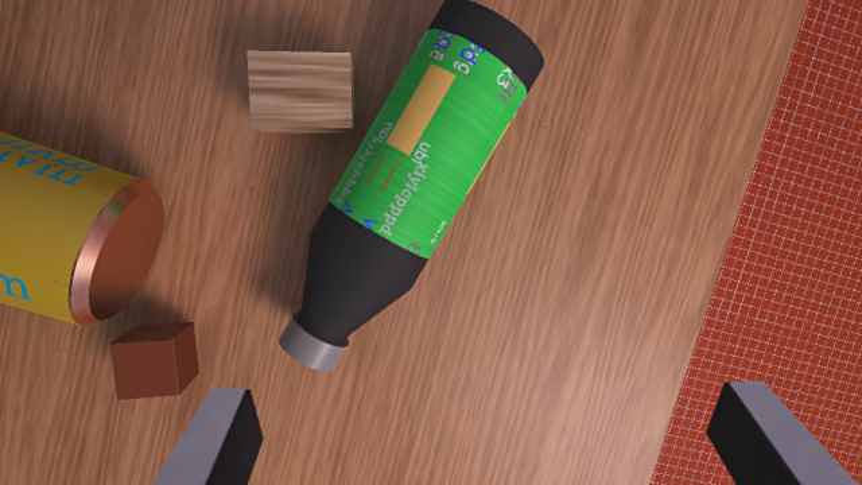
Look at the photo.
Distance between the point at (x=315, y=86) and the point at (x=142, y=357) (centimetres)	14.6
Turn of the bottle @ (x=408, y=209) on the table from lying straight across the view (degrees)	59
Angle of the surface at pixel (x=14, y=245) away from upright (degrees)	90
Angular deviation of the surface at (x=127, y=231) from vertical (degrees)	0
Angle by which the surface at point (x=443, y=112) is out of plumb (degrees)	83
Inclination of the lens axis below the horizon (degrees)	80
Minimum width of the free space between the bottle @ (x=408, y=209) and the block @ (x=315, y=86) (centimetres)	0.7
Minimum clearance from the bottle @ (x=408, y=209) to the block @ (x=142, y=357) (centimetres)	4.7
